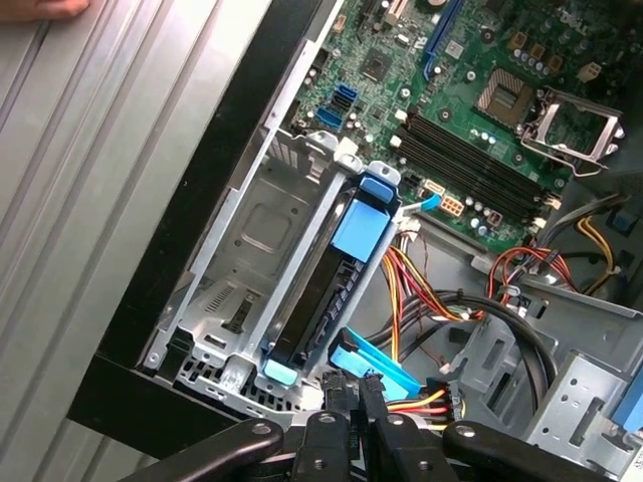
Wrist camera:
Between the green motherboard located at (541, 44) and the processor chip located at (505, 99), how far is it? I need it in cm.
Roughly 5.6 centimeters

